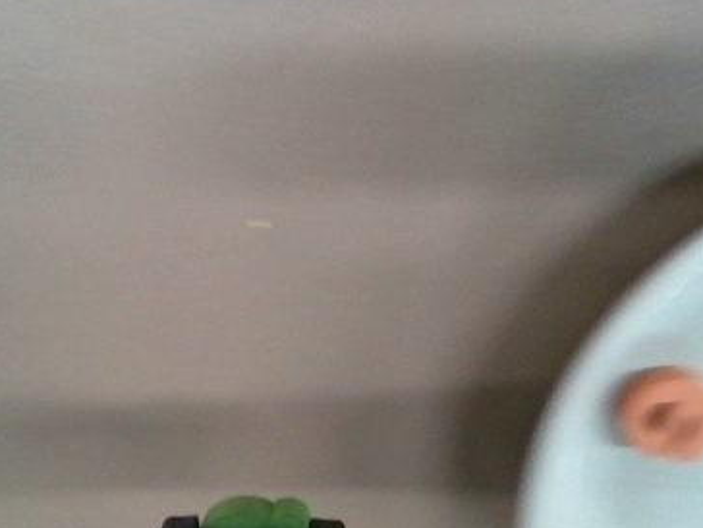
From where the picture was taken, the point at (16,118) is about 17.9 cm away.
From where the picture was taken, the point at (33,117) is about 17.9 cm away.
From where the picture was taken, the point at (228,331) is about 20.0 cm away.
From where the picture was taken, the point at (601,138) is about 18.8 cm away.
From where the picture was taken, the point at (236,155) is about 18.5 cm away.
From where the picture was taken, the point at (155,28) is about 17.4 cm away.
